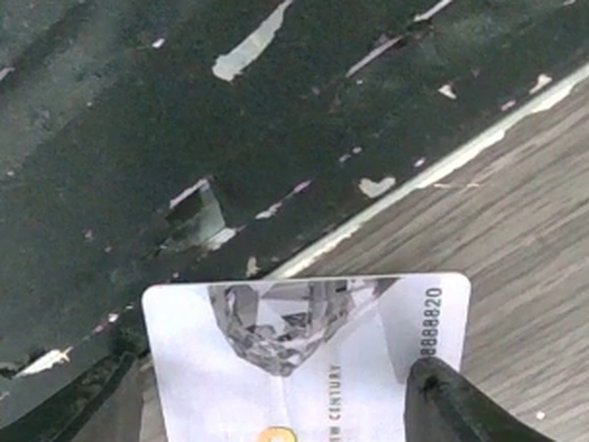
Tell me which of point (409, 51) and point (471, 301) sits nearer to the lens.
Point (409, 51).

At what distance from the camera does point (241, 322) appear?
14.2 centimeters.

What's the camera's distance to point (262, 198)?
12.7 centimeters.

